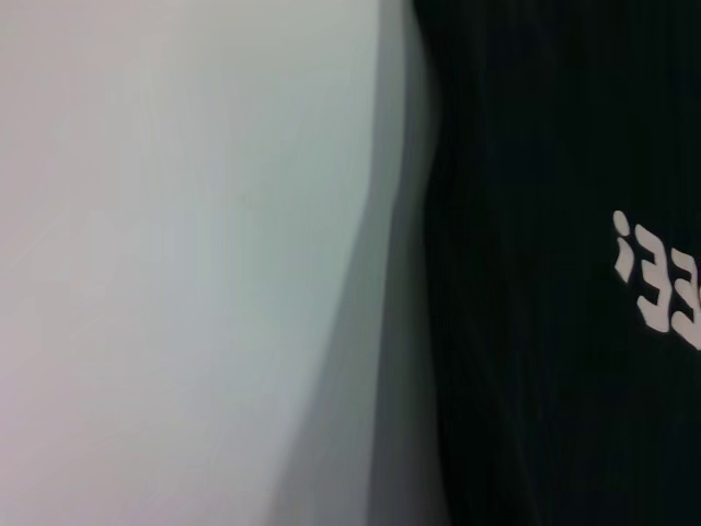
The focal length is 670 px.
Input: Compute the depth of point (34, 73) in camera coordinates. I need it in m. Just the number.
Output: 0.152
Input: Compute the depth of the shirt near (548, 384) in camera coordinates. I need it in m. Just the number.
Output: 0.249
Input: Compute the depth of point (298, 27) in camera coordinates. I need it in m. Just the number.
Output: 0.213
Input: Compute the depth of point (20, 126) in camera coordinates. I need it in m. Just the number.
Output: 0.147
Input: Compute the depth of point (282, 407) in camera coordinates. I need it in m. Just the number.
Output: 0.177
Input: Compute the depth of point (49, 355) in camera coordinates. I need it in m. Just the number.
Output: 0.141
